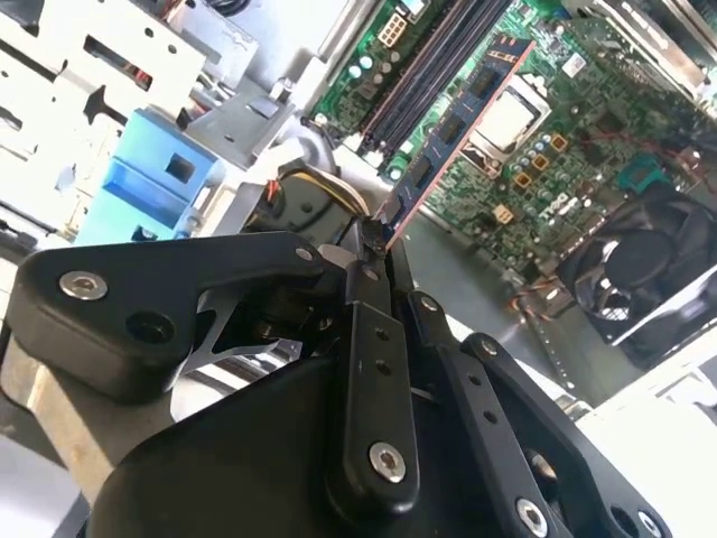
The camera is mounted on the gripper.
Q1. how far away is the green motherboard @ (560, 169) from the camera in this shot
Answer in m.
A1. 0.352 meters.

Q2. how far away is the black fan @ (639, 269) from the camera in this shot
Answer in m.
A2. 0.275 meters.

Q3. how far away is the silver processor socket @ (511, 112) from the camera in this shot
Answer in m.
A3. 0.326 meters.

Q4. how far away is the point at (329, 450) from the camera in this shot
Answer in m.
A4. 0.066 meters.

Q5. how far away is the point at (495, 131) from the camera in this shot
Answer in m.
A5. 0.333 meters.

